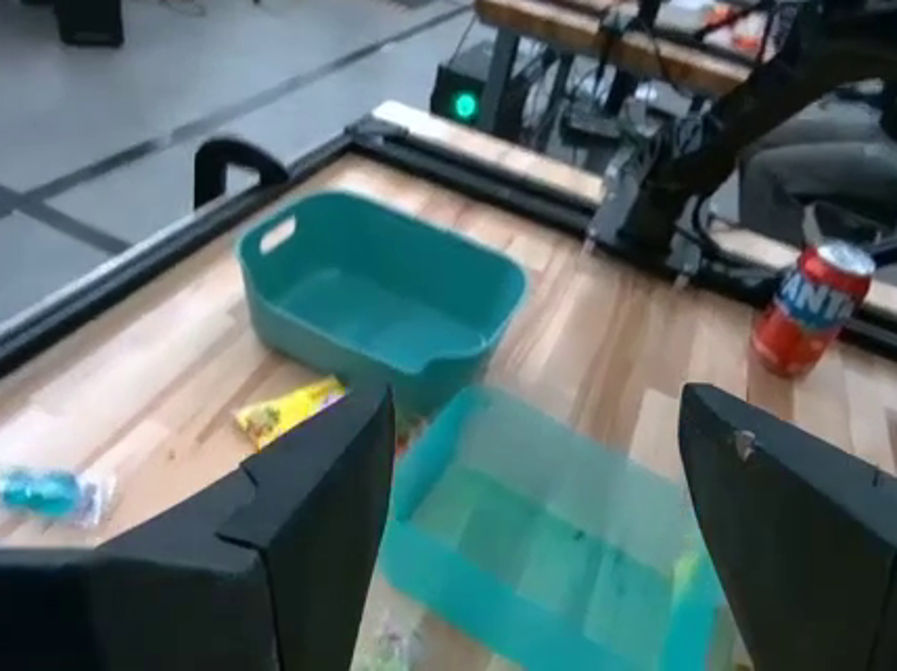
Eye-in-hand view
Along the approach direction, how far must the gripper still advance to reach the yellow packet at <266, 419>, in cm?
That'd be 30cm.

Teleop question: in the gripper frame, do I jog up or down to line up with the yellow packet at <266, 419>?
You'd move down.

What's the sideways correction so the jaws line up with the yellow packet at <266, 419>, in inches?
It's 6in left.

